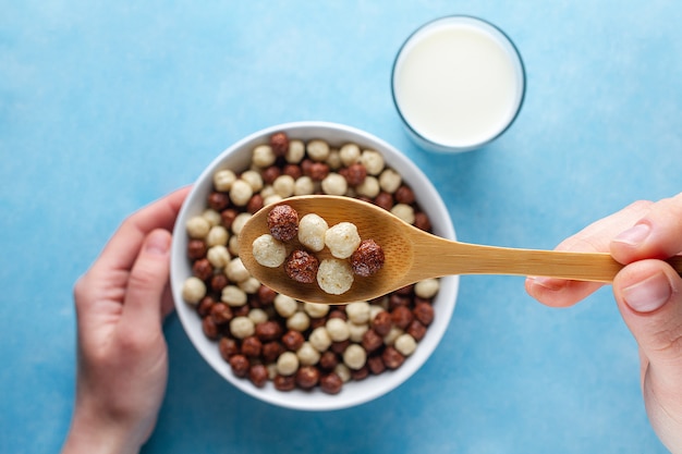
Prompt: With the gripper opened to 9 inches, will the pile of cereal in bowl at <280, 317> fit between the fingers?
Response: yes

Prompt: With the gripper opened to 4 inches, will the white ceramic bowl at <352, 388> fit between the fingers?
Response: no

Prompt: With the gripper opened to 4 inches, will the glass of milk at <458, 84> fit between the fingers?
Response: yes

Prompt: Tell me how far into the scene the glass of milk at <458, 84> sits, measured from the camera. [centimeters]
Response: The distance between the lens and the glass of milk at <458, 84> is 53.1 centimeters.

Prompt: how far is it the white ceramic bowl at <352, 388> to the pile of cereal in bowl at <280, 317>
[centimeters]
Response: The estimated distance from the pile of cereal in bowl at <280, 317> to the white ceramic bowl at <352, 388> is 5.5 centimeters.

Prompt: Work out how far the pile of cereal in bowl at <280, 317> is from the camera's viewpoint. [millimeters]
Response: From the lens, the pile of cereal in bowl at <280, 317> is about 536 millimeters away.

